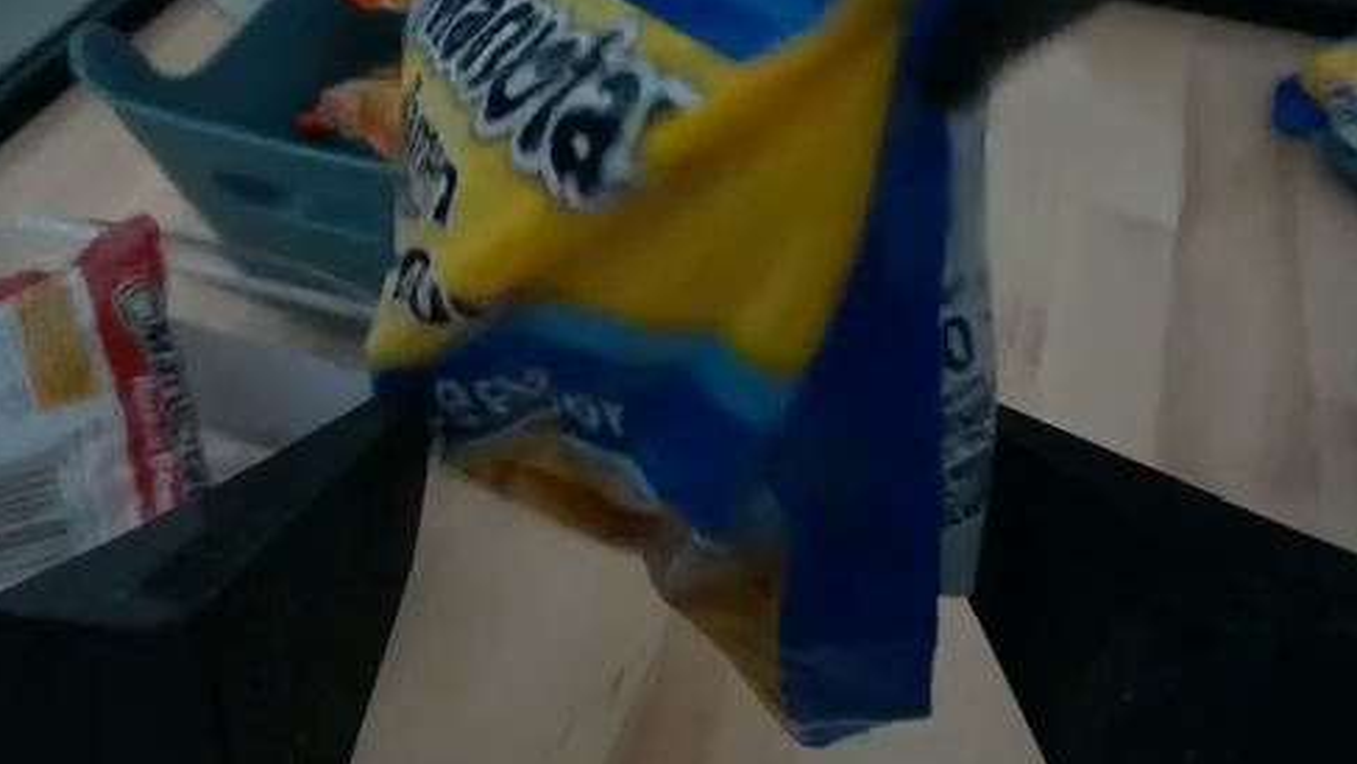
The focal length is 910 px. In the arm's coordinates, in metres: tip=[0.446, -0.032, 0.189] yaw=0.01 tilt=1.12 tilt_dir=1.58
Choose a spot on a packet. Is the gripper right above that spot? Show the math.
Packet: at (658, 299)
Going straight down, the gripper lands at: (691, 436)
Offset right in the picture: about -0.005 m
Offset up in the picture: about -0.013 m (as if seen from straight overhead; perspective puts the point's pixel above the landing spot)
Picture right, in the arm's axes = (cos(yaw), sin(yaw)) = (cos(0.01), sin(0.01)) = (1.000, 0.010)
Picture up, in the arm's axes = (-sin(yaw), cos(yaw)) = (-0.010, 1.000)
Move = offset right * picture right + offset up * picture up = -0.005 * (1.000, 0.010) + (-0.013) * (-0.010, 1.000) = (-0.005, -0.013) m
Target = tip + move = (0.446, -0.032) + (-0.005, -0.013) = (0.441, -0.045) m
Length of the move = sqrt((-0.005)^2 + (-0.013)^2) = 0.014 m
Lined up (within 0.02 m)? 0.014 < 0.02, so yes
